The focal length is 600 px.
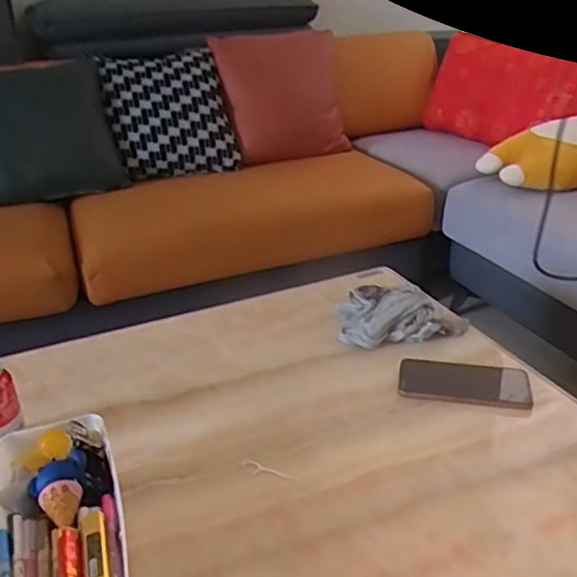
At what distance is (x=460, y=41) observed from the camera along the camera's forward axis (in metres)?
2.223

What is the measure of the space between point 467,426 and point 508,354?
0.208 m

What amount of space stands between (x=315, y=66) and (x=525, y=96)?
666 mm

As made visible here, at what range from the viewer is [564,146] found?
4.713 ft

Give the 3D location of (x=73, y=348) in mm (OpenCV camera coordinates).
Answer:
(-309, 87, 867)

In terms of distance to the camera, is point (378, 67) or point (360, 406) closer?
point (360, 406)

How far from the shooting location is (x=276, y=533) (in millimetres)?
590

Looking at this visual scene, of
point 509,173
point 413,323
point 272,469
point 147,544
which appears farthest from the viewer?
point 509,173

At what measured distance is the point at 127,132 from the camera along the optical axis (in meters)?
1.806

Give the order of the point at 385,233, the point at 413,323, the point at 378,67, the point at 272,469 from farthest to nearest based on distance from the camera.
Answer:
the point at 378,67 > the point at 385,233 > the point at 413,323 > the point at 272,469

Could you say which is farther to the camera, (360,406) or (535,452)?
(360,406)

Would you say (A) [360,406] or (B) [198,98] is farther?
(B) [198,98]

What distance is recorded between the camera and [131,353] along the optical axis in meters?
0.857

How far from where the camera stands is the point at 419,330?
2.855 feet

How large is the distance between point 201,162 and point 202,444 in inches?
49.80

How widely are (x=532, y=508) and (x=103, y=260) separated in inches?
42.65

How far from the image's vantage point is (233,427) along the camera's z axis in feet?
2.388

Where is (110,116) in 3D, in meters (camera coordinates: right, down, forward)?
(-0.541, -0.523, 1.838)

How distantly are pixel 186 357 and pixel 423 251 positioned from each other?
1036 millimetres

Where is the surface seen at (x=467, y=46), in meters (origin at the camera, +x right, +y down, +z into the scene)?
(0.651, -0.880, 2.194)

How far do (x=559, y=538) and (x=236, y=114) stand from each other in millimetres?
1571

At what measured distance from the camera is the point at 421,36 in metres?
2.265

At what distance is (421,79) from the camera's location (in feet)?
7.696
